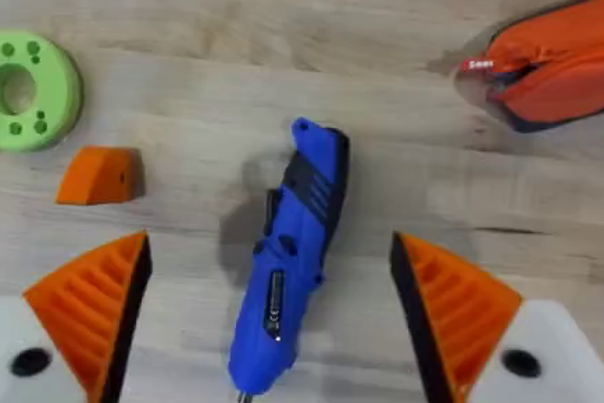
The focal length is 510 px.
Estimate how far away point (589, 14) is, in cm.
32.3
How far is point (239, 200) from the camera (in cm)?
39.4
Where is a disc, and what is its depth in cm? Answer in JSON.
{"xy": [18, 91], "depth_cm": 38.9}
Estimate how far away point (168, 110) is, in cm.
38.9
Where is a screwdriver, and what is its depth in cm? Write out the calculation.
Pixel: (285, 268)
Edge pixels: (253, 257), (323, 276)
Size in the image = sqrt((323 - 253)^2 + (276 - 257)^2) = 73 px
Real size: about 5.2 cm
Depth = focal length * real size / size in the image = 510 * 5.2 / 73 = 36.3 cm
